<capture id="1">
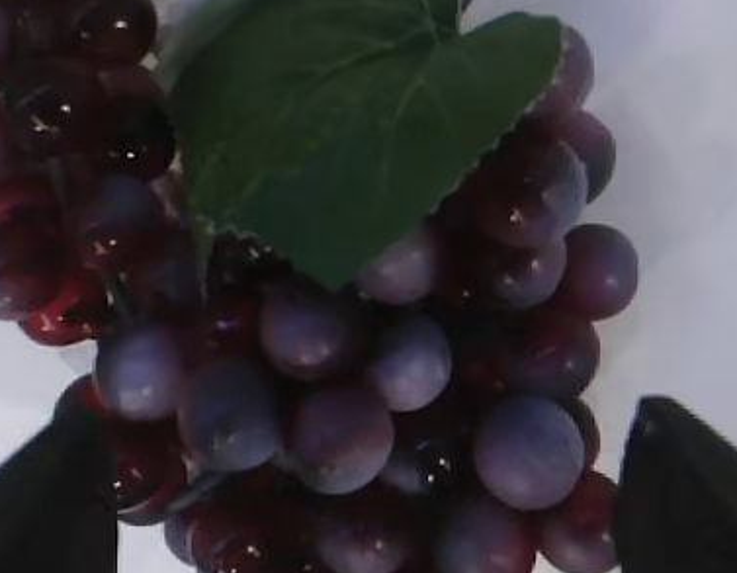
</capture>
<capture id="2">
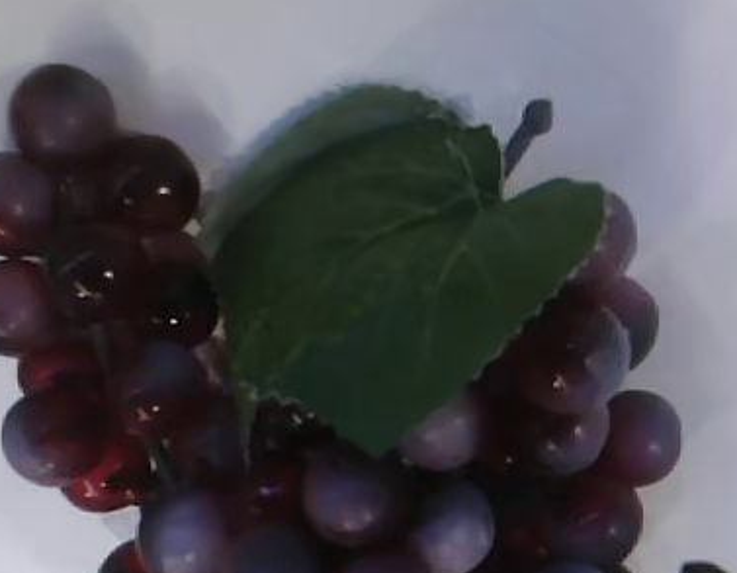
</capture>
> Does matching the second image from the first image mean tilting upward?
yes
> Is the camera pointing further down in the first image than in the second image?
yes
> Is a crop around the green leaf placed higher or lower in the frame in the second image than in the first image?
lower
